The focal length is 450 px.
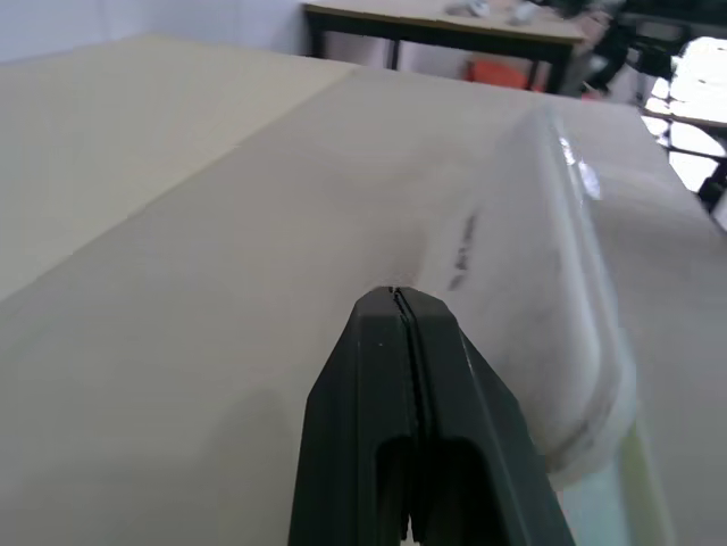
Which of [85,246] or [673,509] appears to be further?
[85,246]

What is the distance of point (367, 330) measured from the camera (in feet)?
0.236

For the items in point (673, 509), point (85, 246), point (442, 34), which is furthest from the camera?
point (442, 34)

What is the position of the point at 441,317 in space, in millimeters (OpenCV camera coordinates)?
(13, 7, 76)

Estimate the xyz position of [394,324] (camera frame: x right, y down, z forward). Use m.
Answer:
(0.005, 0.008, 0.073)

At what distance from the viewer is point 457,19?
3.520ft

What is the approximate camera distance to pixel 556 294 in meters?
0.096

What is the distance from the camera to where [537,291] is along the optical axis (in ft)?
0.336

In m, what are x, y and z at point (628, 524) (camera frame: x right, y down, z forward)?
(0.082, 0.077, 0.135)

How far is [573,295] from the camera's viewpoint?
0.093 meters

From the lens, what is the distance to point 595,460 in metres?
0.076

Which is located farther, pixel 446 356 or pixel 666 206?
pixel 666 206

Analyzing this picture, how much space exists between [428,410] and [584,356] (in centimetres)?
3.7

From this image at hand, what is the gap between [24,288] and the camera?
0.206m

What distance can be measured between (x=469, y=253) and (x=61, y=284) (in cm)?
18.8

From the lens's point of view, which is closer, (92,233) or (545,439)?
(545,439)

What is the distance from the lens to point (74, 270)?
0.721 ft

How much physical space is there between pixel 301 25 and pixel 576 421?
115.9 cm

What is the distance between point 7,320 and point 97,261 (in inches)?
1.95

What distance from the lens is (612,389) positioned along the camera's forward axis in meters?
0.076

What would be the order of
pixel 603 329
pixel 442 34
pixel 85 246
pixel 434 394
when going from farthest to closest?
pixel 442 34 > pixel 85 246 > pixel 603 329 > pixel 434 394

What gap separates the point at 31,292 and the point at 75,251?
3.5 centimetres
